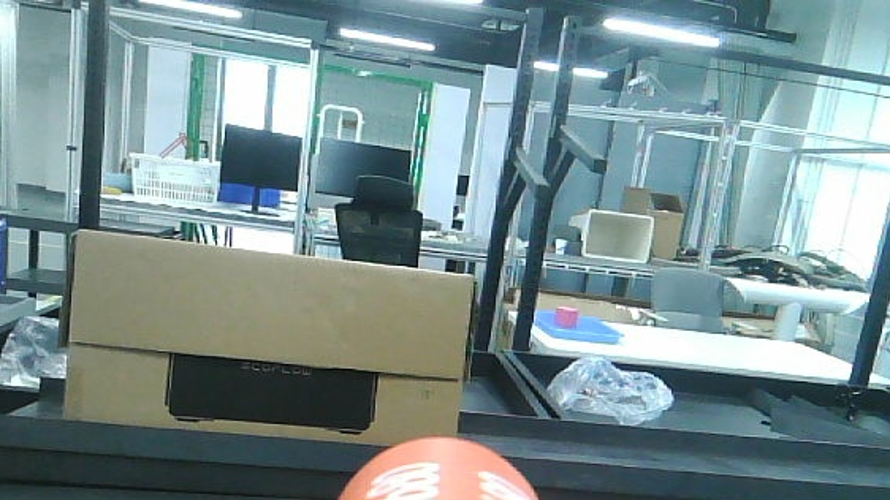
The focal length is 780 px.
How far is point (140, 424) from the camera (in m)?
0.879
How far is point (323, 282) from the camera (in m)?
0.889
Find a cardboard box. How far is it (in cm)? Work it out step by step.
Pixel: (195, 336)
Edge pixels: (70, 323), (462, 367)
Size in the image = √((462 - 70)² + (367 - 323)²) = 394 px
Actual size ≈ 43.8 cm
Distance from the camera = focal length · actual size / size in the image = 780 · 43.8 / 394 = 86.7 cm
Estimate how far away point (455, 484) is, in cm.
11.5
